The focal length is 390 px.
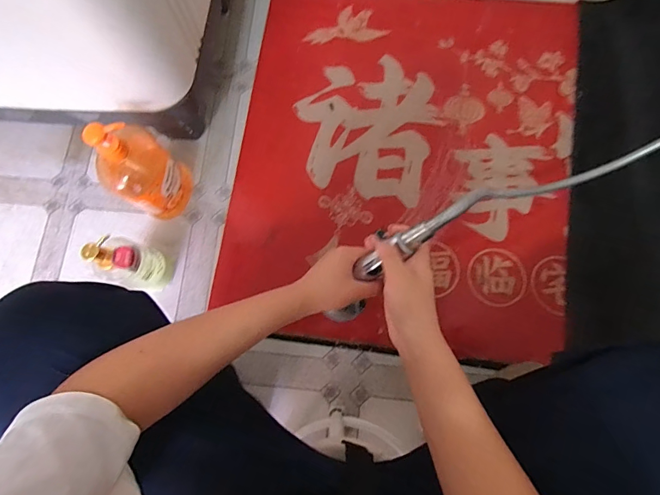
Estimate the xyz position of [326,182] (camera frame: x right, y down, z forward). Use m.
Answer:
(-0.008, -0.137, 0.790)

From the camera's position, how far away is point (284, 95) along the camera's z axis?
2.704 ft

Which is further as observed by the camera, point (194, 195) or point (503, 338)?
point (194, 195)

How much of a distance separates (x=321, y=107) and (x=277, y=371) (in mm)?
545

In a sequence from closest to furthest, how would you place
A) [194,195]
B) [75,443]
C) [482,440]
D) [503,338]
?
[75,443] < [482,440] < [503,338] < [194,195]

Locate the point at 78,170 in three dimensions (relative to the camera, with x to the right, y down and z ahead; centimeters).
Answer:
(-53.6, -16.5, 80.1)

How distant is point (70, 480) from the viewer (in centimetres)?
24.6

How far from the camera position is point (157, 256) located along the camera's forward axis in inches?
27.14

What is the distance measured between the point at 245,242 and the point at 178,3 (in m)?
0.421

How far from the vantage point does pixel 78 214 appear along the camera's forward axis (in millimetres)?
786

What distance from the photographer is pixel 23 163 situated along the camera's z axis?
81.2 cm

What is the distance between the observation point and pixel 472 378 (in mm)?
710

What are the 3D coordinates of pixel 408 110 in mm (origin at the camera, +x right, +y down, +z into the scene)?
(169, -297, 815)

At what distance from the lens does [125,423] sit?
0.297 metres

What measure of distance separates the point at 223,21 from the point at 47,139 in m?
0.468

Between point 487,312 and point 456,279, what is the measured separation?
7.8cm

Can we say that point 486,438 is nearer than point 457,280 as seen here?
Yes

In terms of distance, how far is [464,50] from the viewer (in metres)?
0.837

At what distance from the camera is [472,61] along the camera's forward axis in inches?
32.81

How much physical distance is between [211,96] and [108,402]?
69.8cm

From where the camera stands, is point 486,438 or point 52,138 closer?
point 486,438

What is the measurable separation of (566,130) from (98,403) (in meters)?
0.909

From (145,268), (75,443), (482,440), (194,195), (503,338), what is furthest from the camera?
(194,195)
